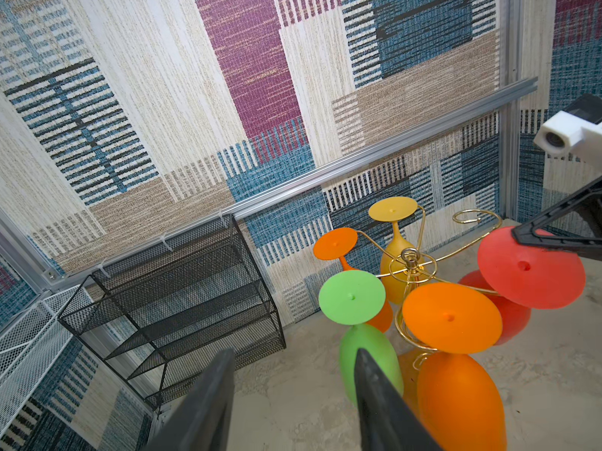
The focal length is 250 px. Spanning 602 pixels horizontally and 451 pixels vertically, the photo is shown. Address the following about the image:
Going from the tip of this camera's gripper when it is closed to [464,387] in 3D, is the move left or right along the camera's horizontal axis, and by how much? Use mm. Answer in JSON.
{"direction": "right", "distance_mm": 159}

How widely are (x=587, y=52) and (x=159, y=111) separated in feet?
2.904

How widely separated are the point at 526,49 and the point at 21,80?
1.071m

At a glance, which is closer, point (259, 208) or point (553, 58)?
point (259, 208)

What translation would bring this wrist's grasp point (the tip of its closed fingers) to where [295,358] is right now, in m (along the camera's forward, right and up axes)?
(0.559, -0.010, -0.269)

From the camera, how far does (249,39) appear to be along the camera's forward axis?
48.1 centimetres

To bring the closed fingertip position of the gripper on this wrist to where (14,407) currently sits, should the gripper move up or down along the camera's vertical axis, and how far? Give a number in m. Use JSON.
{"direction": "down", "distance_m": 0.189}

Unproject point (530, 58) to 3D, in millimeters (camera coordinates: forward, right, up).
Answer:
(630, 562, 383)

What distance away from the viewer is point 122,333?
61.0cm

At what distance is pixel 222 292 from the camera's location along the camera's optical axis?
679mm

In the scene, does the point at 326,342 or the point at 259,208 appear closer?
the point at 259,208

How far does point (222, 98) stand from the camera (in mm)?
506

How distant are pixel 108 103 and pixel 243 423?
0.673 metres

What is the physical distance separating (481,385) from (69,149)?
2.320ft

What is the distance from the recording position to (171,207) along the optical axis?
21.95 inches

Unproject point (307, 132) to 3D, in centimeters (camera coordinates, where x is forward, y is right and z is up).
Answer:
(58.8, 1.4, 20.5)

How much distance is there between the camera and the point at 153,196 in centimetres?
53.8

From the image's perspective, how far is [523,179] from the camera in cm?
77.5

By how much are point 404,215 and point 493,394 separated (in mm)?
219

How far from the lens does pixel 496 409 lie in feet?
0.831

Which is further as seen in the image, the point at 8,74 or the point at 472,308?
the point at 8,74

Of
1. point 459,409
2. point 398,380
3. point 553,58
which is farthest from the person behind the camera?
point 553,58

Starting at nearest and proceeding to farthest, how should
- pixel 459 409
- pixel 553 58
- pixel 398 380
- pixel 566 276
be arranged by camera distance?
pixel 566 276
pixel 459 409
pixel 398 380
pixel 553 58

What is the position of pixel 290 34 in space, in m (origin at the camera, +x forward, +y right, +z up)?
(0.499, -0.022, 0.361)

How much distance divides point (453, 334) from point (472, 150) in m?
0.716

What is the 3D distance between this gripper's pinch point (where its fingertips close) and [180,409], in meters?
0.040

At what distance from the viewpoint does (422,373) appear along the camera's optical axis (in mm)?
283
